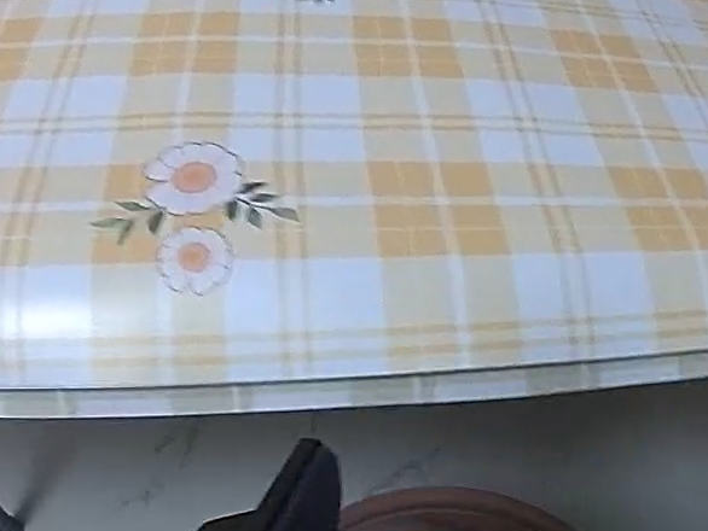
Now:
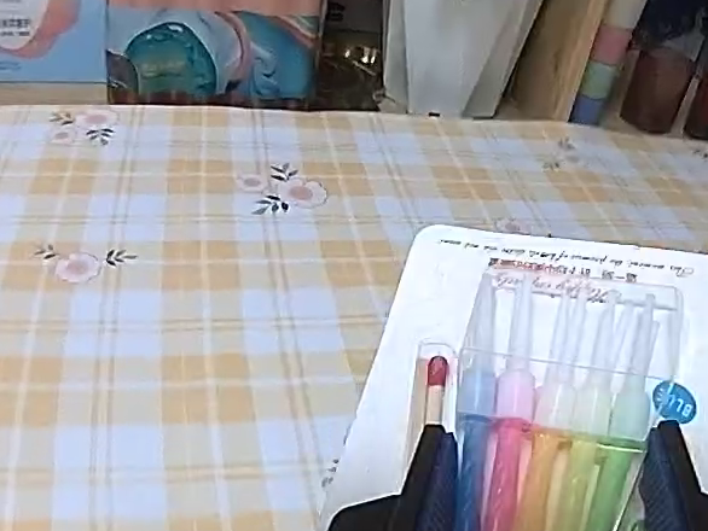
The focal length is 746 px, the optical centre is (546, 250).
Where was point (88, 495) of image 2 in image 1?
[82, 1]
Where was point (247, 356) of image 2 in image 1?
out of view
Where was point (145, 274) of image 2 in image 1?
out of view
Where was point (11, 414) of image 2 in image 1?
out of view
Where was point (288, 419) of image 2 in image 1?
out of view
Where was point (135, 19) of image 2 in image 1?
out of view
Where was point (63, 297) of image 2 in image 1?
out of view
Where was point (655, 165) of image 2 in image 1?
out of view
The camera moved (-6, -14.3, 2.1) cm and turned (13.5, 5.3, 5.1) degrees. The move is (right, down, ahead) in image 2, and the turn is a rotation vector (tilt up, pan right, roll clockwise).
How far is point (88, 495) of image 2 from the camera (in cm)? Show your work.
Same point in image 1: (82, 1)
Lens distortion: too large to triangulate
Depth by eye: about 28.1 cm
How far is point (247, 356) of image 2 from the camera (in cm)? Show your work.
Same point in image 1: out of view, so can't triangulate
Depth by eye: about 38.4 cm
